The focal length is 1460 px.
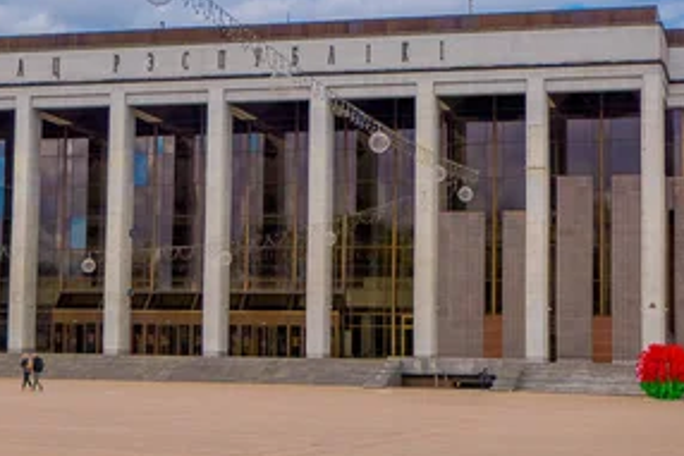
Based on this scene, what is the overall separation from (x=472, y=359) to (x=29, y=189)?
25.4 m

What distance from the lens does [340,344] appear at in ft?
248

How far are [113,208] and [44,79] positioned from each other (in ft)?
26.3

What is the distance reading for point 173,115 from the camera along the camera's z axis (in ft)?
259

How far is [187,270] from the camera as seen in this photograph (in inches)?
3068

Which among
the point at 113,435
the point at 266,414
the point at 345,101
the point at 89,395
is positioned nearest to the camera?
the point at 113,435

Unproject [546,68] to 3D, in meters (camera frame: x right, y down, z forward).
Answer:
(9.72, -7.67, 70.89)

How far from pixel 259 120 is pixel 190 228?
6.91 meters

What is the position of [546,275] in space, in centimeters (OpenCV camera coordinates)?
(962, 225, 7053)

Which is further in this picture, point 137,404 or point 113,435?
point 137,404

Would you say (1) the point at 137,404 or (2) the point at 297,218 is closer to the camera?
(1) the point at 137,404

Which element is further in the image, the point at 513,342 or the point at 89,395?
the point at 513,342

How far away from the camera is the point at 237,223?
77.4 metres

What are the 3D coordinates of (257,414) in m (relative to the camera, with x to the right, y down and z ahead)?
(-2.11, 4.63, 36.39)

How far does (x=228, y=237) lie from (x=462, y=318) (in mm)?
12754

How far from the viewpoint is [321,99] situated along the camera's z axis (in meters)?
72.4

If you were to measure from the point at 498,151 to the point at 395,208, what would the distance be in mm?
5896

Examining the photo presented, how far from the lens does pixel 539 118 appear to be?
7073 cm

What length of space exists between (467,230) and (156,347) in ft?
58.6

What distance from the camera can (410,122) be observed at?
3015 inches

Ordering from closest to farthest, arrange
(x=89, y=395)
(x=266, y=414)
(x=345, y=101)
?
(x=266, y=414), (x=89, y=395), (x=345, y=101)

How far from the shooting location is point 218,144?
74.2 meters

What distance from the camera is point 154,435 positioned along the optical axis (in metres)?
27.1
